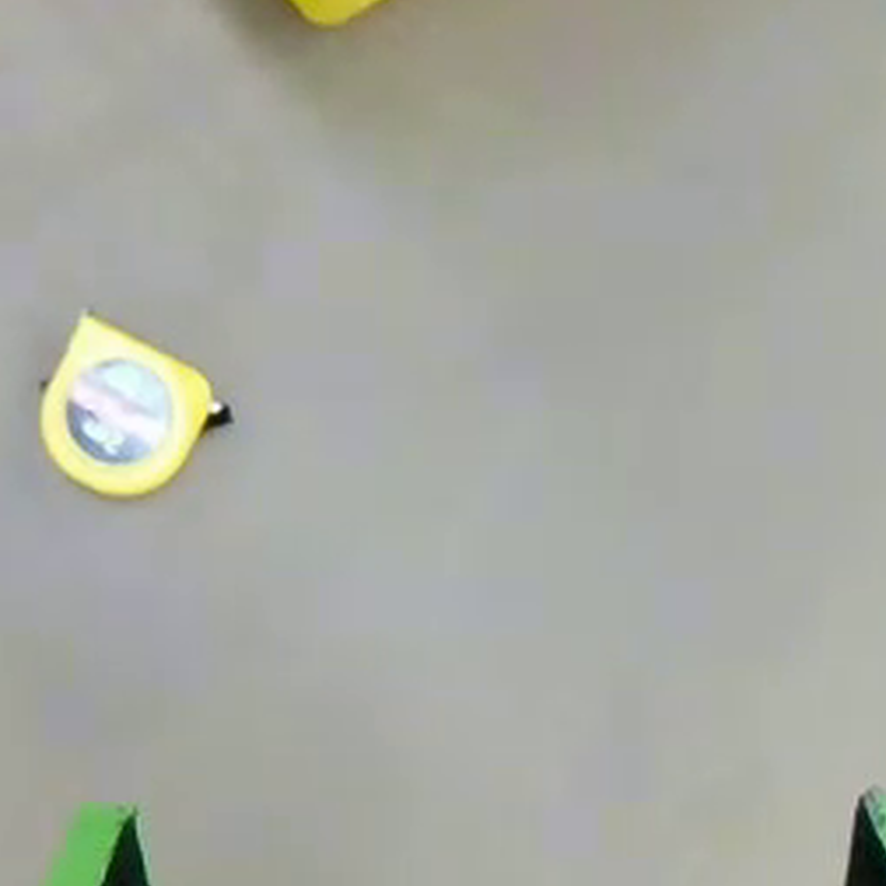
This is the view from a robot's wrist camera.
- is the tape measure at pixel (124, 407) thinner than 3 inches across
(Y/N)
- Y
